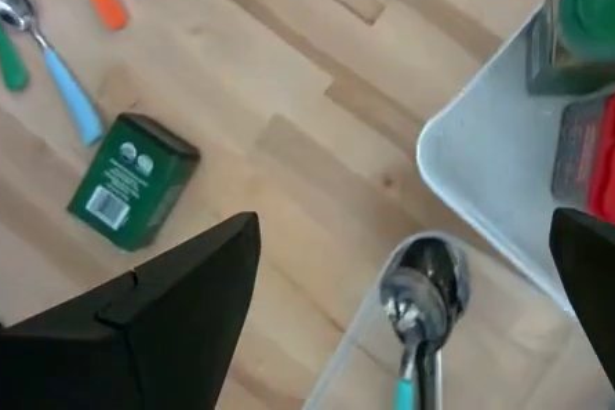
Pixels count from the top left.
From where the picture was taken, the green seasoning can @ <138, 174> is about 31 centimeters away.
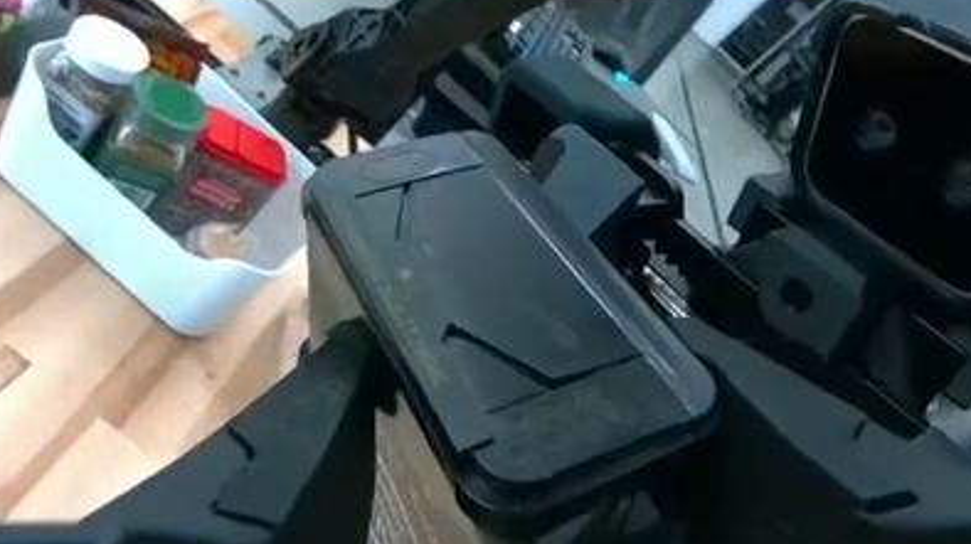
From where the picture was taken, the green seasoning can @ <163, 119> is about 45 centimeters away.
